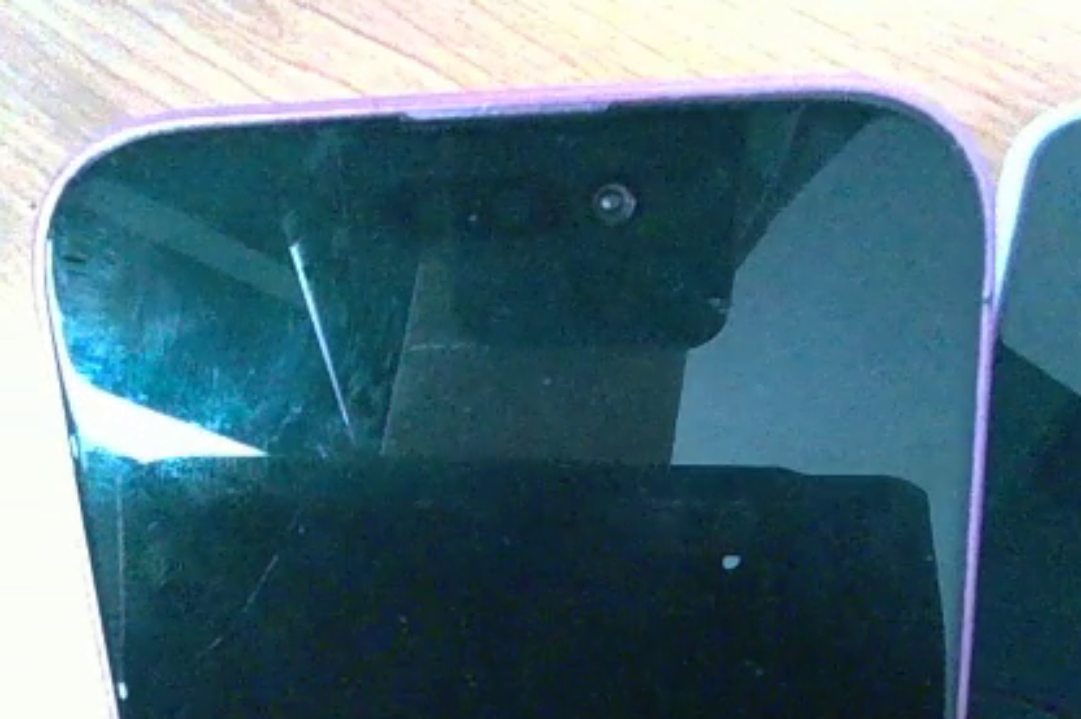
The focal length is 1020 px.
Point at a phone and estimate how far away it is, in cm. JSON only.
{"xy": [523, 434], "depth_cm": 8.1}
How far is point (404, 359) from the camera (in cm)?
7.9
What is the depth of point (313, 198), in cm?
7.6
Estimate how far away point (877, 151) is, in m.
0.074
